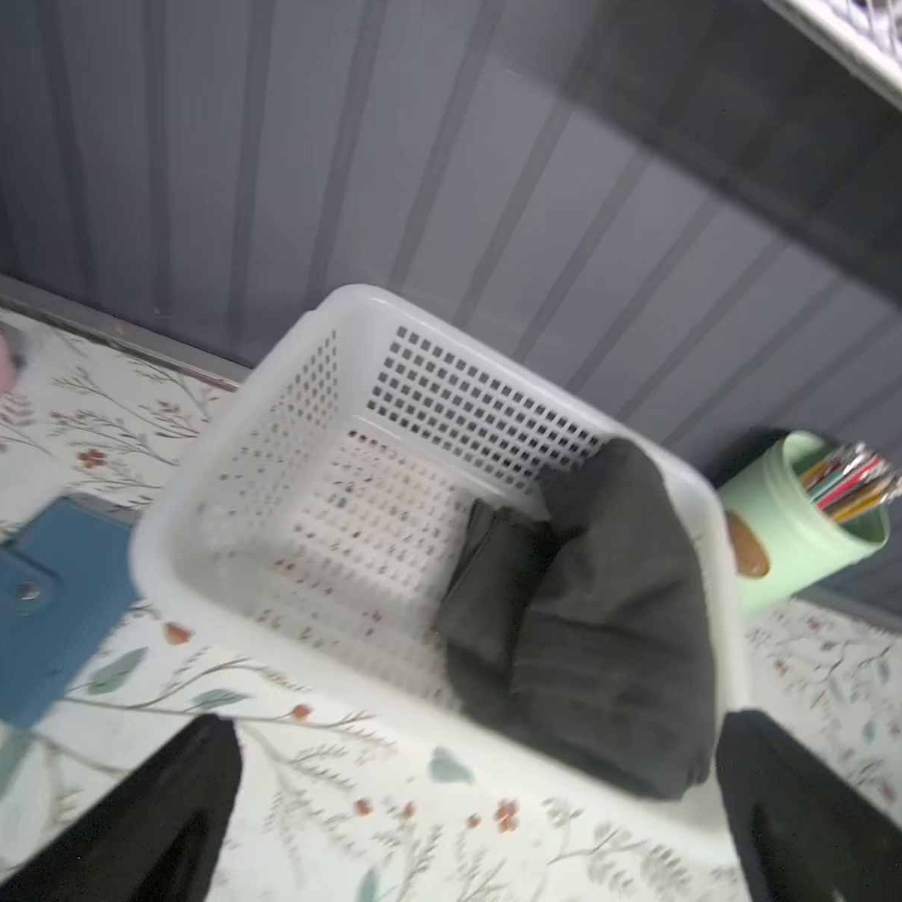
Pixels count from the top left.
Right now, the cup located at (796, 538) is 39 cm from the gripper tips.
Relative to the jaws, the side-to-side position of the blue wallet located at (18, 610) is 23 cm to the left.
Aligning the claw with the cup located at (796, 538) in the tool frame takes 25 cm to the right and 14 cm down.
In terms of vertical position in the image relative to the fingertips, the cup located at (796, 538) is further up.
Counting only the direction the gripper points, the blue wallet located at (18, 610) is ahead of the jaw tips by 14 cm.
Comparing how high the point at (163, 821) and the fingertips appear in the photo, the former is lower.
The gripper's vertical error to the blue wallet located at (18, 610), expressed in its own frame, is 10 cm down.
